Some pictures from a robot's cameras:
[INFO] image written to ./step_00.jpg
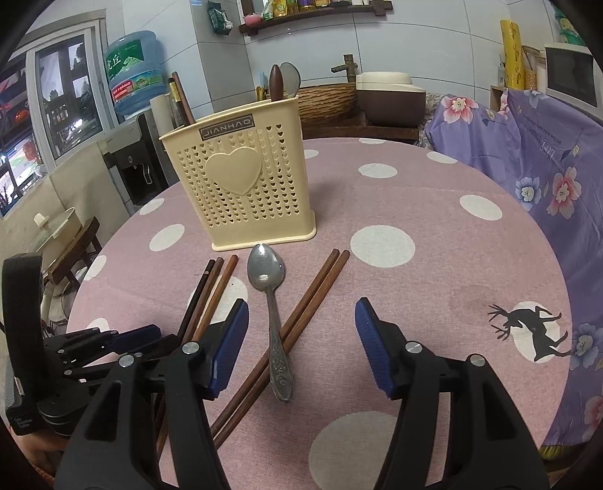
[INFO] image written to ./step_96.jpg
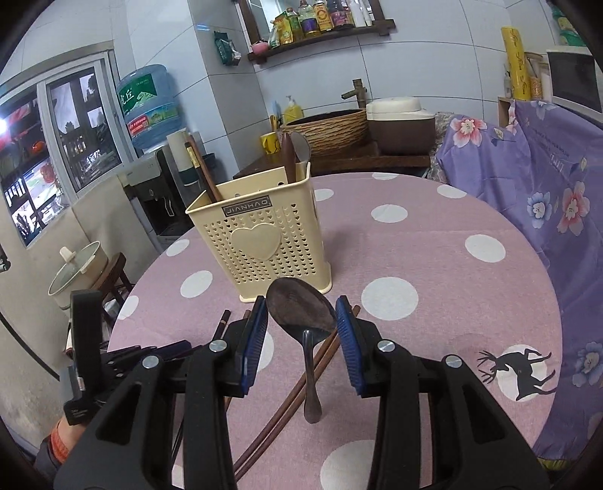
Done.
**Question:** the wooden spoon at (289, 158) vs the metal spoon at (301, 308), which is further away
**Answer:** the wooden spoon

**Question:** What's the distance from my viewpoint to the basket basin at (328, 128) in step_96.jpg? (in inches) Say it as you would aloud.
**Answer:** twenty-nine inches

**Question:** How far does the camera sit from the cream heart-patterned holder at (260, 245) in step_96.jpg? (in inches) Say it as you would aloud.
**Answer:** ten inches

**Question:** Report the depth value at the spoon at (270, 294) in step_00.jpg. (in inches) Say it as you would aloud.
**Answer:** eight inches

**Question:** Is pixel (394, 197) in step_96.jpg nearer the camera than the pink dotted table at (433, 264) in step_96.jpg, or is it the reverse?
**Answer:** the pink dotted table at (433, 264) in step_96.jpg

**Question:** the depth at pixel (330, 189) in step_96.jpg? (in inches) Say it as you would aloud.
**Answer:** twenty-two inches

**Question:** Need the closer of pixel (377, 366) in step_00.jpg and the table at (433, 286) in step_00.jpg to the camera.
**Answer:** pixel (377, 366) in step_00.jpg

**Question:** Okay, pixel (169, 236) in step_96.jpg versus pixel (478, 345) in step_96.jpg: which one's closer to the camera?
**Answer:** pixel (478, 345) in step_96.jpg

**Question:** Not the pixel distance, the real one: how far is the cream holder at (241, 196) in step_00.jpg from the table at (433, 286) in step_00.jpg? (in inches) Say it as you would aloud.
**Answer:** eight inches

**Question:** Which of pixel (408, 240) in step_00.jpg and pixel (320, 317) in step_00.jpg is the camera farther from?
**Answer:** pixel (408, 240) in step_00.jpg

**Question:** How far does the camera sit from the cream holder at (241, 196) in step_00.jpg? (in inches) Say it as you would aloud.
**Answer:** nine inches

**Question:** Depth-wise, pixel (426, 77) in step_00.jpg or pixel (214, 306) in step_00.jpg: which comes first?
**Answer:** pixel (214, 306) in step_00.jpg

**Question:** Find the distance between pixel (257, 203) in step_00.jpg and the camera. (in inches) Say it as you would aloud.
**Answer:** nine inches

